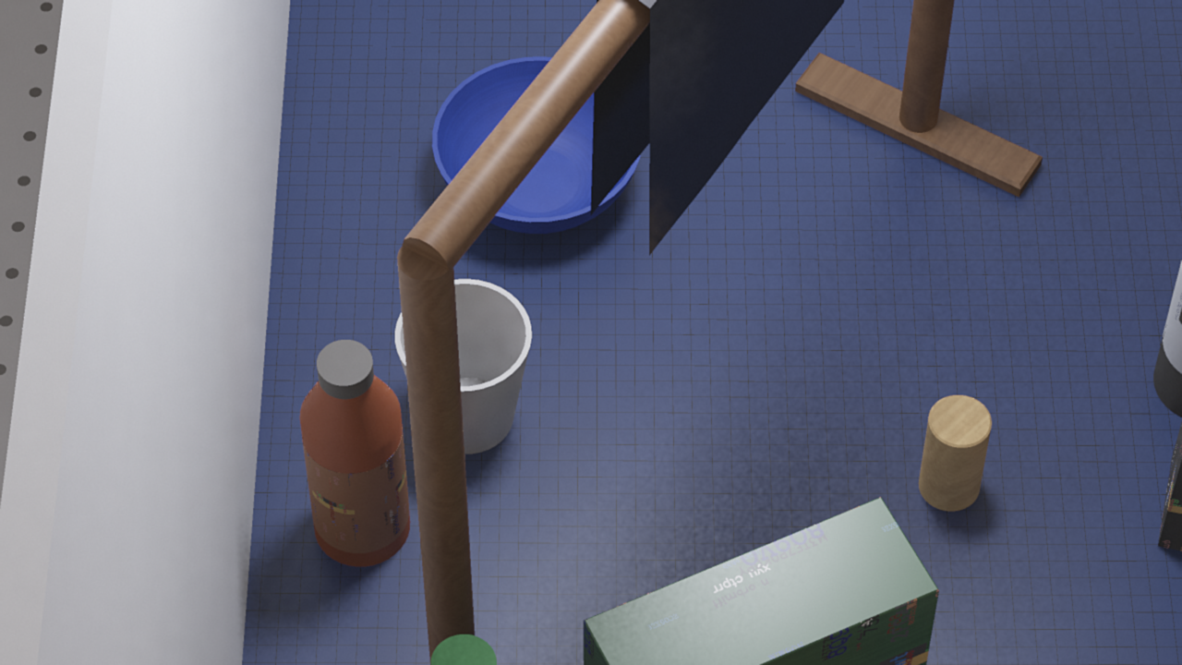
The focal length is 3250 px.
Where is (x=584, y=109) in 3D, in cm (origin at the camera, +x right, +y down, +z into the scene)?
(-0.4, -13.9, 202.8)

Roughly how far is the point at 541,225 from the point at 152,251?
0.526 metres

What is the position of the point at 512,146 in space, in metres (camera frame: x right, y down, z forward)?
(-0.035, -0.082, 1.427)

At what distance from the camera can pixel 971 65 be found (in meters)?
2.076

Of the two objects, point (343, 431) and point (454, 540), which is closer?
point (454, 540)

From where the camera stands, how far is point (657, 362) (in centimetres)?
194.4

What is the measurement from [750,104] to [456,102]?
1.265 ft

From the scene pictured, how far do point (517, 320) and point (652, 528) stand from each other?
0.143m

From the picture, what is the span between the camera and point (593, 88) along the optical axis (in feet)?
4.790

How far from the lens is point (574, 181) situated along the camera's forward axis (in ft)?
6.618

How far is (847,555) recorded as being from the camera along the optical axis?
5.231ft

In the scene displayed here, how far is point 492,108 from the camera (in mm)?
2028

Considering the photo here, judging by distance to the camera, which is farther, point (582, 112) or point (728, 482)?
point (582, 112)

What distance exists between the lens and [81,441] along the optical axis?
49.30 inches

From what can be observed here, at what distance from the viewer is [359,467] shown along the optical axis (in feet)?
5.831

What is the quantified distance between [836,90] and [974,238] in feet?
0.445

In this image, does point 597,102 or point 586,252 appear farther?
point 586,252
